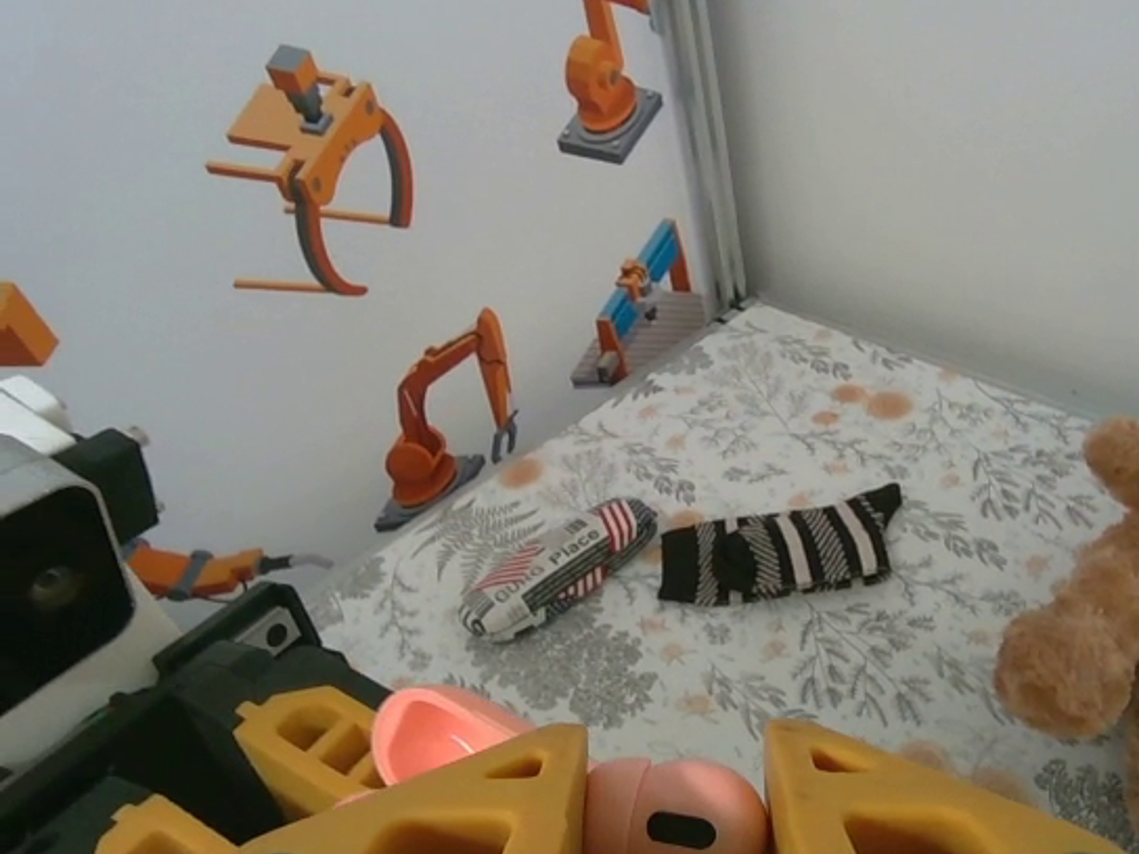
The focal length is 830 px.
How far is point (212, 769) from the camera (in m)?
0.186
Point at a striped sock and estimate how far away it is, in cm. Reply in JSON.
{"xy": [746, 559], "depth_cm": 59.7}
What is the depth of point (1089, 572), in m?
0.439
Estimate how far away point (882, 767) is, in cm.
7.9
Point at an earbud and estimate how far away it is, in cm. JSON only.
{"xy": [677, 832], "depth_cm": 8.3}
